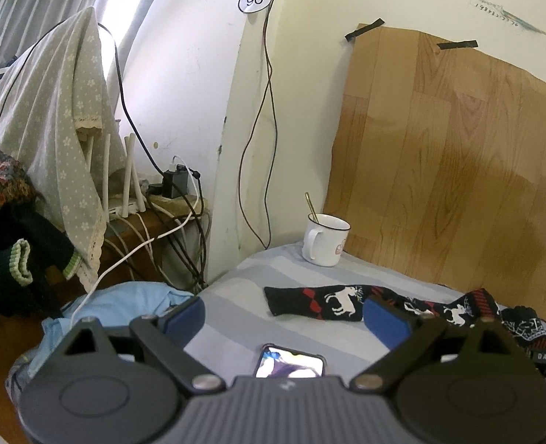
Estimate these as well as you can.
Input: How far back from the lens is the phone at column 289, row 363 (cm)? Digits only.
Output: 26.9
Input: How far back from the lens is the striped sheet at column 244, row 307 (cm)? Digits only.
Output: 35.5
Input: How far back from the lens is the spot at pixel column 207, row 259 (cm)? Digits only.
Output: 61.3
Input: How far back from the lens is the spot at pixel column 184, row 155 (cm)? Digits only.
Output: 57.1
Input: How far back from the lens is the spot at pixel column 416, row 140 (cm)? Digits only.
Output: 49.1
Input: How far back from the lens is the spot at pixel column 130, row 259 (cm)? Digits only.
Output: 41.1
